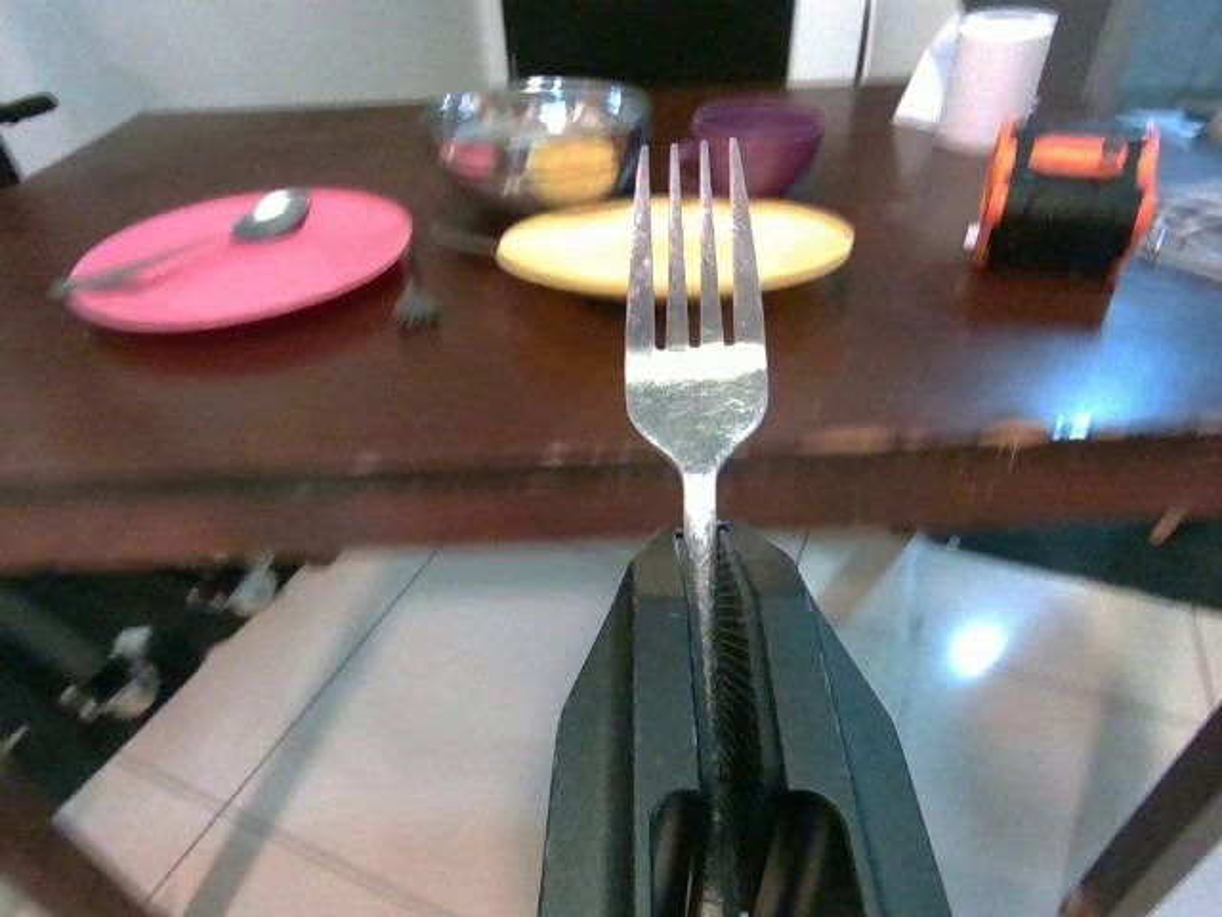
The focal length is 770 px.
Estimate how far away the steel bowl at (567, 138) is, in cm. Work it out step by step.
Actual size ≈ 15.0 cm
Endpoints: (438, 159), (647, 126)
Size in pixels = √((647 - 438)² + (159 - 126)²) = 212 px
Distance from the camera = focal length · actual size / size in pixels = 770 · 15.0 / 212 = 54.5 cm
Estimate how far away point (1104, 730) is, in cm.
91.8
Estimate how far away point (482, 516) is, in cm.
37.3
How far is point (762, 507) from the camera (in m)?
0.37
